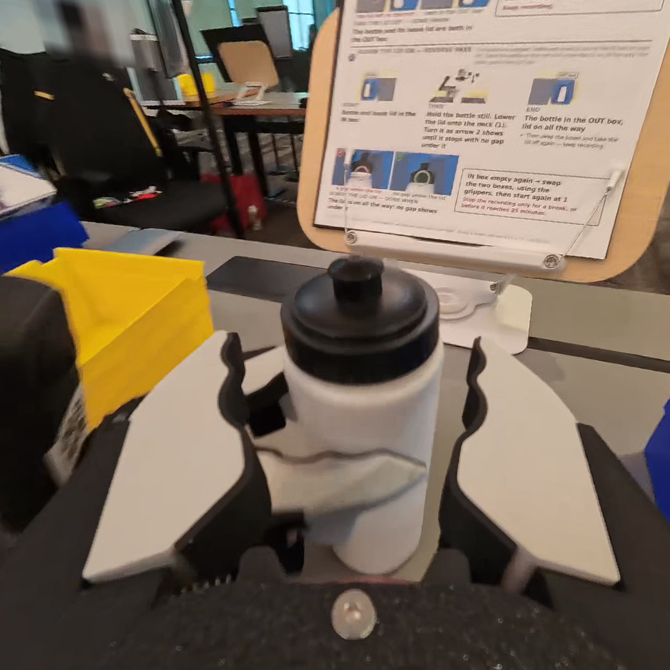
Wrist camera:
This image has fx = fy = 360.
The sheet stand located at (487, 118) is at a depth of 13.5 in.
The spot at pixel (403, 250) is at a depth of 14.3 in.
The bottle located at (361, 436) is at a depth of 5.7 in.
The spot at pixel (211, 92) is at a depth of 112.3 in.
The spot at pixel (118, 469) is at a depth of 2.9 in.
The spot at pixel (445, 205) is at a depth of 14.2 in.
